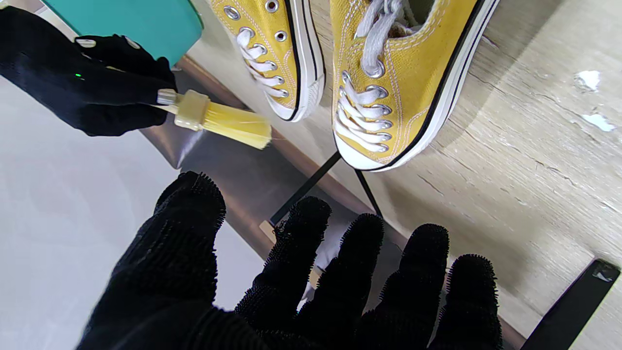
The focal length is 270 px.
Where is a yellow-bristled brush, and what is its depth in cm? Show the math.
Location: (218, 119)
Edges: (173, 103), (271, 136)
Span in the image = sqrt((271 - 173)^2 + (136 - 103)^2) = 103 px
True span: about 8.9 cm
Distance = focal length * true span / span in the image = 270 * 8.9 / 103 = 23.3 cm
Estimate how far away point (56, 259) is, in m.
0.533
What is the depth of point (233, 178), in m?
0.583
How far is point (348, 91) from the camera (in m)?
0.160
